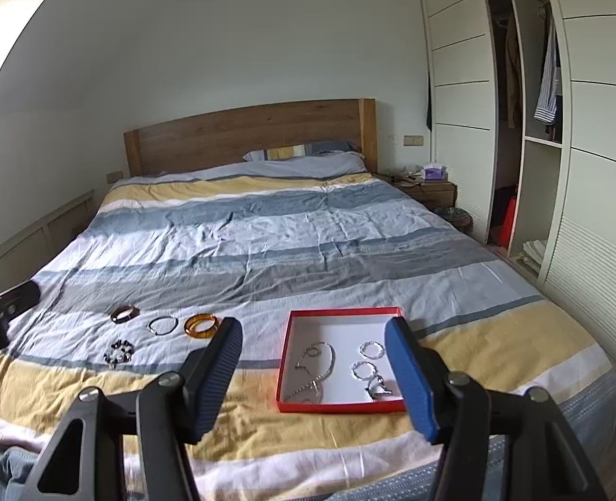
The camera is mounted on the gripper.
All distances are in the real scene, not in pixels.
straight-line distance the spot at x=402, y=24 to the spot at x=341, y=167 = 133.1cm.
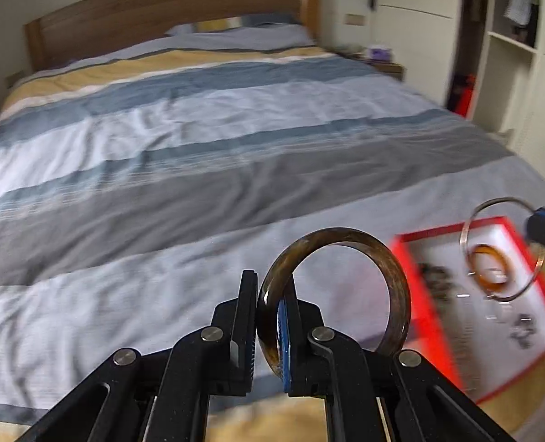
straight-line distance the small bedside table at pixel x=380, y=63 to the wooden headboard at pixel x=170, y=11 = 133.7cm.
